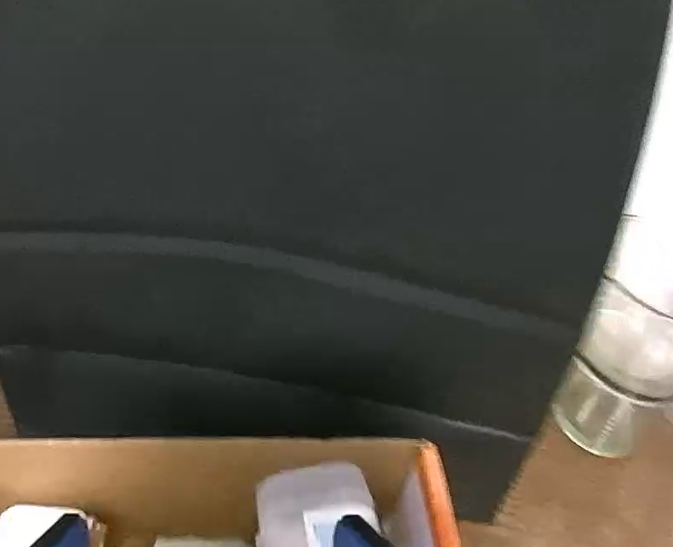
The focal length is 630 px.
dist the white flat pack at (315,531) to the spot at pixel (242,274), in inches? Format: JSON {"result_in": 3.8}
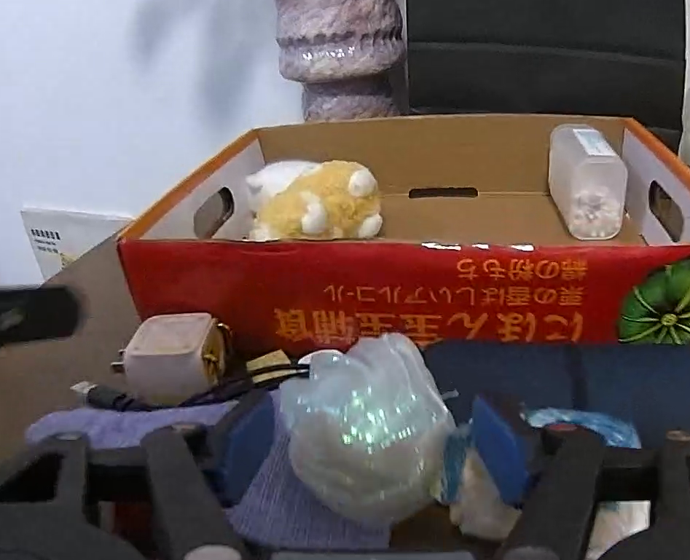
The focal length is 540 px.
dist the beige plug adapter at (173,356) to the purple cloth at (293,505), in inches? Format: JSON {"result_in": 4.1}
